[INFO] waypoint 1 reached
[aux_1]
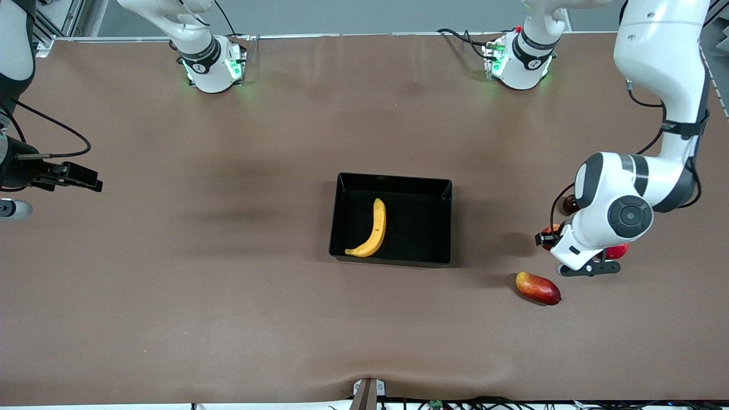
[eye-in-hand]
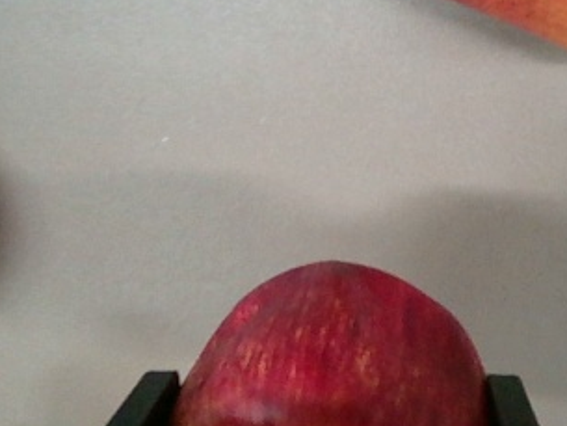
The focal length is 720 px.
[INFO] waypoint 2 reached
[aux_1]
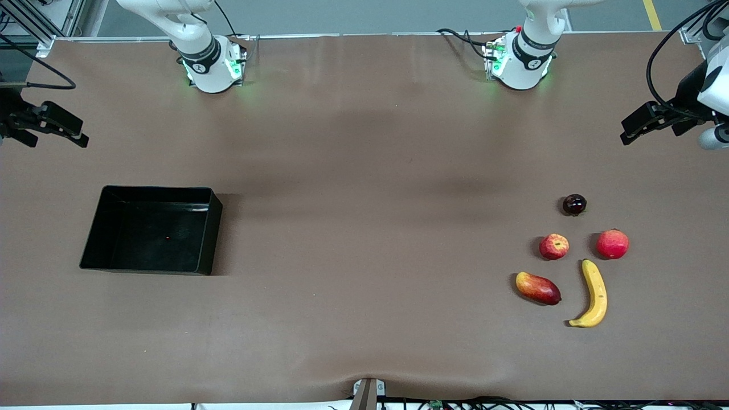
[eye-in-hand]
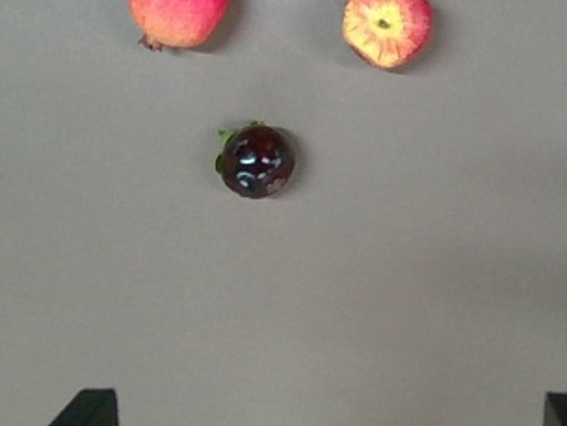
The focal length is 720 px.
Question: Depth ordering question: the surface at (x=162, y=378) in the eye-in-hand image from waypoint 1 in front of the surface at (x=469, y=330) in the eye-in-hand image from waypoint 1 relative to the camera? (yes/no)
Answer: yes

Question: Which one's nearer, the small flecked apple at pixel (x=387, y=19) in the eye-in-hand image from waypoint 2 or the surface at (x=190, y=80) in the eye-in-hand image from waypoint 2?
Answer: the small flecked apple at pixel (x=387, y=19) in the eye-in-hand image from waypoint 2

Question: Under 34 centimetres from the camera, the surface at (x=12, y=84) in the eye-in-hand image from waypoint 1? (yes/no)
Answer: yes

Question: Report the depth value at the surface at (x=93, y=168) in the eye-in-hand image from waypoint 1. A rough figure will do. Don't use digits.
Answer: twenty-seven centimetres

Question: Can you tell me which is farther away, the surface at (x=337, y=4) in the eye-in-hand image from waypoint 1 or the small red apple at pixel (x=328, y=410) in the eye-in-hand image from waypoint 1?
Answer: the surface at (x=337, y=4) in the eye-in-hand image from waypoint 1

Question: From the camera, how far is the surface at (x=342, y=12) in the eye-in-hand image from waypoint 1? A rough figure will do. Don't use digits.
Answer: twenty-two centimetres

